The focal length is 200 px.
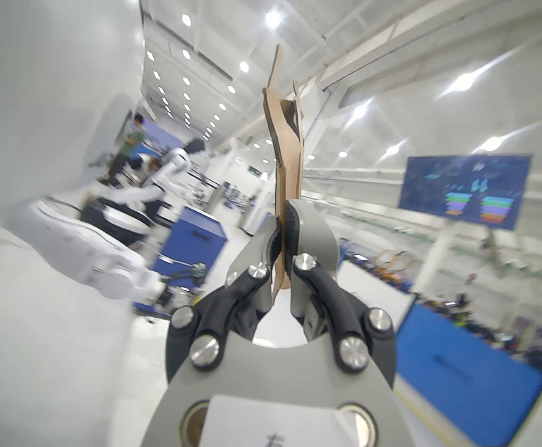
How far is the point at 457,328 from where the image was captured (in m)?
2.288

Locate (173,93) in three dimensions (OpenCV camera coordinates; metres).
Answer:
(-3.586, -4.112, 6.917)

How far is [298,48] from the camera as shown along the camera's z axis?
4.093 meters

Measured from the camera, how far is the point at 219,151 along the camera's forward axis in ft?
24.868

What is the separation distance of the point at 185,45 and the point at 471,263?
8113 millimetres

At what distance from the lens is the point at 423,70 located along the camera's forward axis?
10.997ft

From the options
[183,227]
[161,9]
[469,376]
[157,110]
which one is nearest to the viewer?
[183,227]

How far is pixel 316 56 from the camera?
4.145 metres

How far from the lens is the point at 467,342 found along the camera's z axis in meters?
2.156

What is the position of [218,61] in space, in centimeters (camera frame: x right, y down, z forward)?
(-150.7, -387.2, 513.6)

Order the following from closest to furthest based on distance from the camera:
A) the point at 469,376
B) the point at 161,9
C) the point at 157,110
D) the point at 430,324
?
the point at 469,376 < the point at 430,324 < the point at 161,9 < the point at 157,110

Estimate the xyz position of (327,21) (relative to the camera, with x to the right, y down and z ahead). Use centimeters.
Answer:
(87.1, -329.8, 343.7)

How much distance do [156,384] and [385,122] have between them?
547.9 cm

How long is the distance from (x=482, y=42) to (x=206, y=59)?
18.495ft

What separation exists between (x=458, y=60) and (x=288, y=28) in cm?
291.8

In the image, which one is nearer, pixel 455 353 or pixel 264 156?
pixel 455 353

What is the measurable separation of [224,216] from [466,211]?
19.006 feet

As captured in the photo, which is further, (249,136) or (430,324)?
(249,136)

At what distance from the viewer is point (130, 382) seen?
44.3 cm

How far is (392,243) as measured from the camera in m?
4.721

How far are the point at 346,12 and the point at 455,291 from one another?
17.323 ft

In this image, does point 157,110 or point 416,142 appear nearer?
point 416,142

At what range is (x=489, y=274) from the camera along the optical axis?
3642 millimetres
